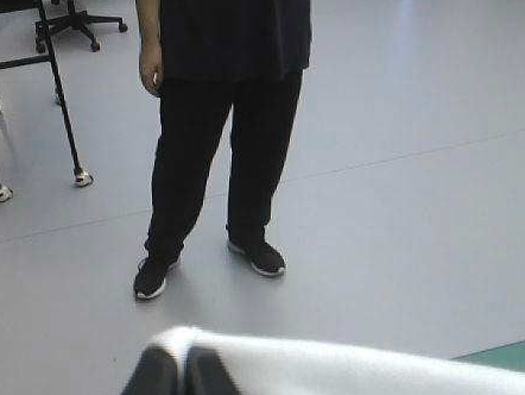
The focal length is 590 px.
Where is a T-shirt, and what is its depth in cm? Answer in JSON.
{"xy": [227, 29], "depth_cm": 136.6}
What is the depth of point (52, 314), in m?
1.925
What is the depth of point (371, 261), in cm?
197.3
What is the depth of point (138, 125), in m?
3.004
